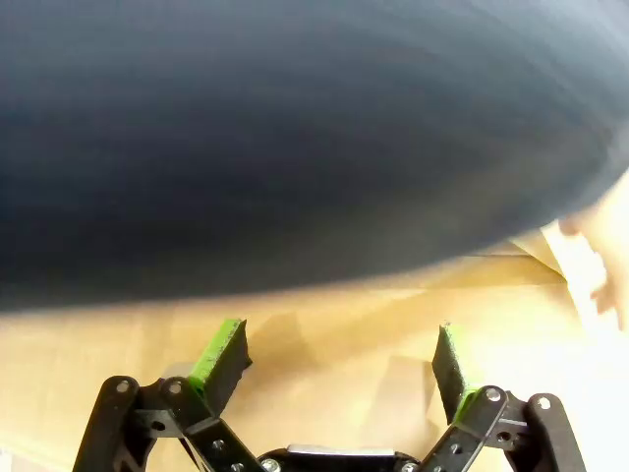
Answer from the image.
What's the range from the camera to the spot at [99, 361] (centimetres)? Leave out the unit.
23

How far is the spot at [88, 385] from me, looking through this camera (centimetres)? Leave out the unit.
22

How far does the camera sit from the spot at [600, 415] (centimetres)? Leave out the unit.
20

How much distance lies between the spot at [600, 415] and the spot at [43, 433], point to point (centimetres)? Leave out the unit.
44

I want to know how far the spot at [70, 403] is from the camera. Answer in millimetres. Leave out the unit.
204

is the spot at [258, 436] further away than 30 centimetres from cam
Nope.

